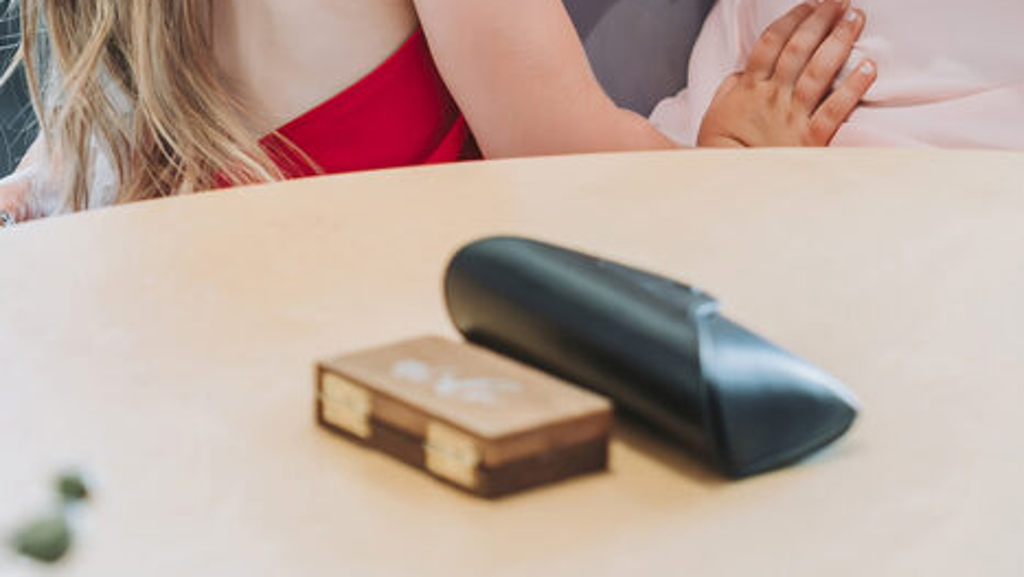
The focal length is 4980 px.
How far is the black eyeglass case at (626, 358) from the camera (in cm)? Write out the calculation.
Edge pixels: (460, 247), (827, 447)
True size ≈ 16.0 cm
Size in pixels = √((827 − 460)² + (447 − 247)²) = 418 px
Depth = focal length × true size / size in pixels = 4980 × 16.0 / 418 = 190.6 cm
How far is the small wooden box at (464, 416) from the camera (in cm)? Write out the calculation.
Edge pixels: (321, 362), (592, 473)
True size ≈ 11.1 cm
Size in pixels = √((592 − 321)² + (473 − 362)²) = 293 px
Depth = focal length × true size / size in pixels = 4980 × 11.1 / 293 = 188.7 cm
